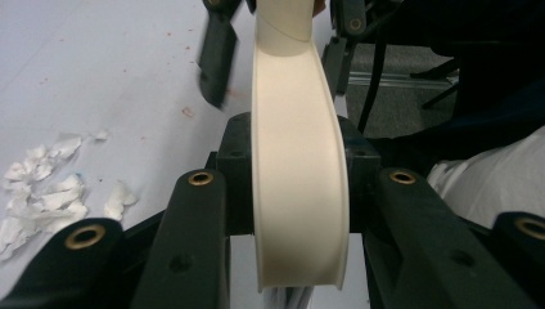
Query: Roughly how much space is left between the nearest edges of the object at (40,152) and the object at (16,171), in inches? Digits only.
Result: 0.3
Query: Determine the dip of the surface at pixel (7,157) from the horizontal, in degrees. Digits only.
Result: 0
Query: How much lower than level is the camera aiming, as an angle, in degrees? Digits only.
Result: 55
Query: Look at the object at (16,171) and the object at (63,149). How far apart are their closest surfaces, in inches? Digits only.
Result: 0.7
